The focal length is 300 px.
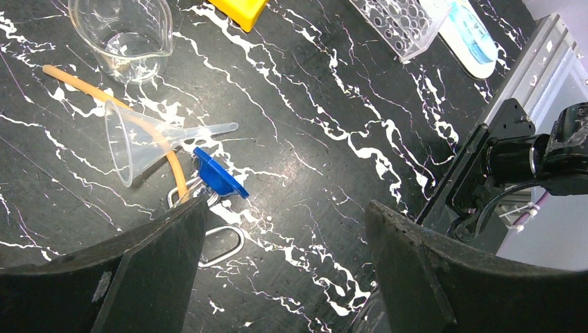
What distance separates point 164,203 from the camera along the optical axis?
25.4 cm

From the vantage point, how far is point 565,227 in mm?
471

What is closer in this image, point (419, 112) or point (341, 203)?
point (341, 203)

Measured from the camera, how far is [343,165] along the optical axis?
322 mm

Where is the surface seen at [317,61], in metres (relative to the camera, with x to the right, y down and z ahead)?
(0.030, -0.114, 0.316)

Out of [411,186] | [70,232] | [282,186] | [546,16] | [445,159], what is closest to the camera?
[70,232]

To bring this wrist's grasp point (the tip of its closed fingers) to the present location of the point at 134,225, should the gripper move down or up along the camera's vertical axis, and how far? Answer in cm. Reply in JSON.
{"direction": "down", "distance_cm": 2.8}

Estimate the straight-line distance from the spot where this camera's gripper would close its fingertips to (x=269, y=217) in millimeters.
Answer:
142

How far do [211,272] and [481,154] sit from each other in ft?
1.20

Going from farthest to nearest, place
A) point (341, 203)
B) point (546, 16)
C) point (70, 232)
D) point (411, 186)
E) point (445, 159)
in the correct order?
point (546, 16) → point (445, 159) → point (411, 186) → point (341, 203) → point (70, 232)

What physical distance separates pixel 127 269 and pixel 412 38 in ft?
1.28

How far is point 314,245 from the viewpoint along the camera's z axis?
0.30 meters

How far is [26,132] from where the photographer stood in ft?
0.72

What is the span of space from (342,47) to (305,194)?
16.7 centimetres

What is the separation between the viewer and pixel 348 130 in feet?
1.07

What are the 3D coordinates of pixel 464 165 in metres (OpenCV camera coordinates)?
(0.227, -0.005, 0.385)

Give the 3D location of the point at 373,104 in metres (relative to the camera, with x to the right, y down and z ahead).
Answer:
(0.096, -0.074, 0.341)

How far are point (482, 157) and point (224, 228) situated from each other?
0.34m

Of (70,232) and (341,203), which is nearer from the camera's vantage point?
(70,232)

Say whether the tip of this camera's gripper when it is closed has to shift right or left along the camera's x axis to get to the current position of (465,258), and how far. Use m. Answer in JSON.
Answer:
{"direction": "right", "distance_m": 0.048}

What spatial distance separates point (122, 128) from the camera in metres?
0.24

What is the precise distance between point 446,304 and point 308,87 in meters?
0.27

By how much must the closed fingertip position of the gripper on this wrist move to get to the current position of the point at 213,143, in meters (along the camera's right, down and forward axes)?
(-0.065, -0.041, 0.123)

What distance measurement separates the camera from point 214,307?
264mm

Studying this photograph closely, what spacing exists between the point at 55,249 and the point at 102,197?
4.9cm

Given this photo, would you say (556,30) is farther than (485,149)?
Yes

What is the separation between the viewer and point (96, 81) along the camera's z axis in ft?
0.79
